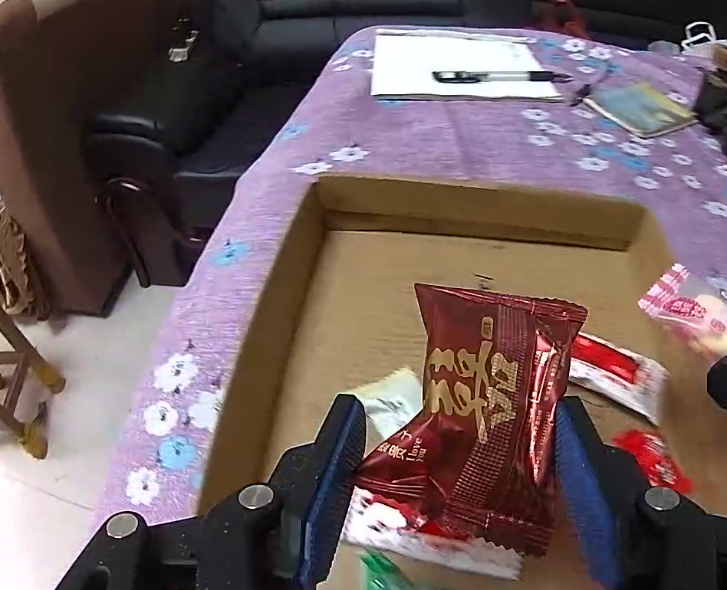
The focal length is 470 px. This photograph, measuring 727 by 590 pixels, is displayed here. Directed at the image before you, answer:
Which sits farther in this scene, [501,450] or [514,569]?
[514,569]

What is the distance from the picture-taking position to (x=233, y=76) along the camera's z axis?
1277 mm

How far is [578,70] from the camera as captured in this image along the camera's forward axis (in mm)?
463

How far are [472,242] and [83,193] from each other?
1.20 metres

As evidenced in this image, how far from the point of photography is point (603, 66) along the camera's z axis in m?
0.47

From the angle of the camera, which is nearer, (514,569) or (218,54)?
(514,569)

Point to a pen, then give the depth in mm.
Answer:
[501, 76], 442 mm

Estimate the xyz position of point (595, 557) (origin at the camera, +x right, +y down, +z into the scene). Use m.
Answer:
(0.041, 0.050, 0.071)

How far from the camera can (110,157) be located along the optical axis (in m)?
1.07

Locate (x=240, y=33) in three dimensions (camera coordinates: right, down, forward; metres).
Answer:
(-0.418, -0.795, 1.271)

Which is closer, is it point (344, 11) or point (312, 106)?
point (312, 106)

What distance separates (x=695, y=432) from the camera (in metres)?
0.17

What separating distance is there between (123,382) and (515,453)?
4.239 feet

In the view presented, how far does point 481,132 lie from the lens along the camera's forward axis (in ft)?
1.22

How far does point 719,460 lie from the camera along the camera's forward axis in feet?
0.49

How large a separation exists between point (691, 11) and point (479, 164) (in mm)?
1399

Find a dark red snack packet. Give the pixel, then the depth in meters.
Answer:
(490,406), 0.108 meters

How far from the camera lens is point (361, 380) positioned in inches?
8.71

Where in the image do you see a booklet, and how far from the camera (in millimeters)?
(639,109), 390 millimeters

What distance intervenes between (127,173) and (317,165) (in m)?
0.99

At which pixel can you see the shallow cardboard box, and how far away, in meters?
[486, 214], 0.268 meters
